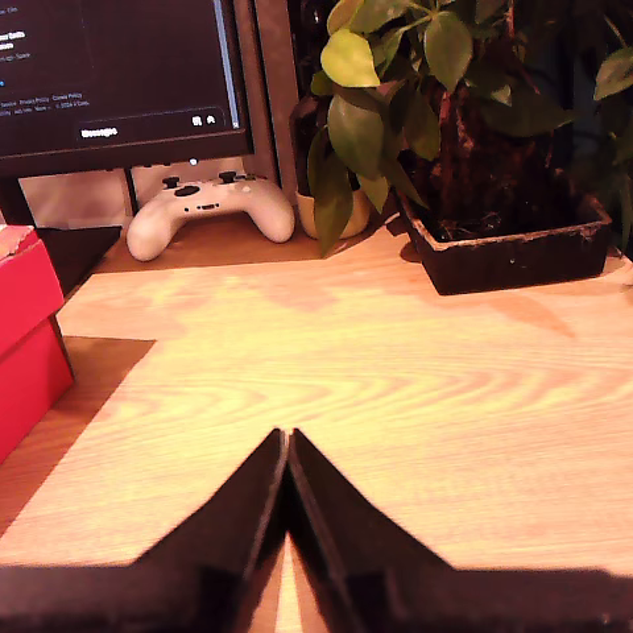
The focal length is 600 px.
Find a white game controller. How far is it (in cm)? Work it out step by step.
Position in the image: (232, 194)
Edges: (129, 222), (288, 201)
Size in pixels = √((288 - 129)² + (222 - 201)²) = 160 px
Actual size ≈ 15.1 cm
Depth = focal length · actual size / size in pixels = 600 · 15.1 / 160 = 56.6 cm
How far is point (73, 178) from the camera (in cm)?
63.4
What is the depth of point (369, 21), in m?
0.384
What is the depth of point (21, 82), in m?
0.432
